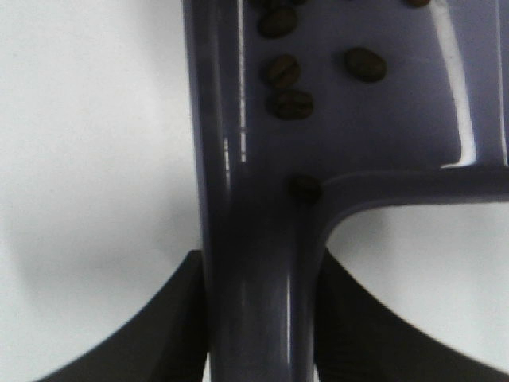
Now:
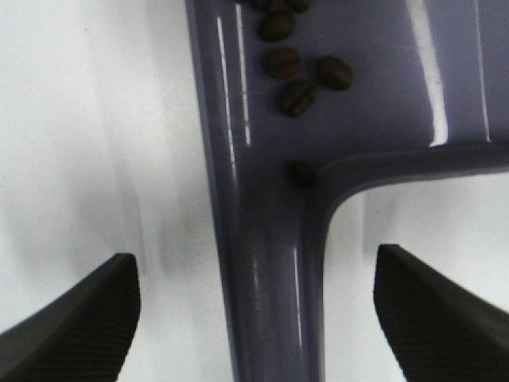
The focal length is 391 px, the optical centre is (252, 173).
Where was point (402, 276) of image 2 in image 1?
on the gripper
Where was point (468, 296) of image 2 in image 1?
on the gripper
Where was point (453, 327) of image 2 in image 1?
on the gripper
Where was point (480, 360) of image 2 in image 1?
on the gripper
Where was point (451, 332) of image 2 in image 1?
on the gripper
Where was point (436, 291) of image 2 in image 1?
on the gripper
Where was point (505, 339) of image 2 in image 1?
on the gripper
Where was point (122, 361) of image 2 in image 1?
on the gripper
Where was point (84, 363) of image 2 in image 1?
on the gripper
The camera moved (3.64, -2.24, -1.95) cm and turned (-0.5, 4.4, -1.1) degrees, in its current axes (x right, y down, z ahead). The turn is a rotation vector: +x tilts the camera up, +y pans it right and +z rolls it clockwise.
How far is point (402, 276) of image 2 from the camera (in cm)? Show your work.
Match in image 1: it moves with the camera, so can't triangulate
Estimated depth ≈ 9.9 cm
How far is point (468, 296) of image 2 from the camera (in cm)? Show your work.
Match in image 1: it moves with the camera, so can't triangulate
Estimated depth ≈ 8.6 cm
